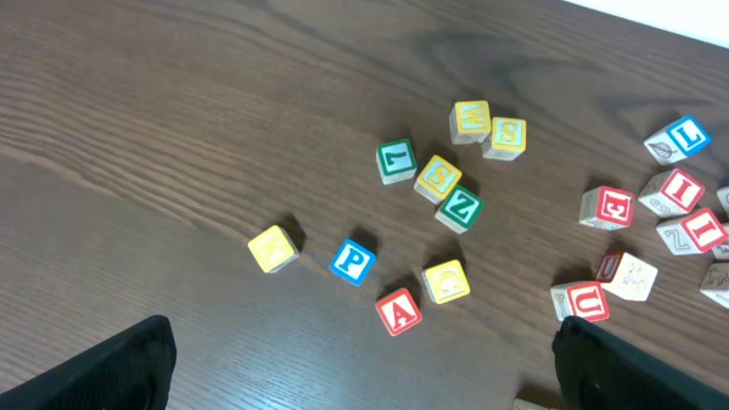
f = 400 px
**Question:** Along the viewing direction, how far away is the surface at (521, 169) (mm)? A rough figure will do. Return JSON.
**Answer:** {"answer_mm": 380}

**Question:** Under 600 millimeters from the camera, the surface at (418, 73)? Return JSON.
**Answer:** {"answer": true}

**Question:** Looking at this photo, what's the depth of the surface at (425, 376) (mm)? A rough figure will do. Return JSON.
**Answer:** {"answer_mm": 346}

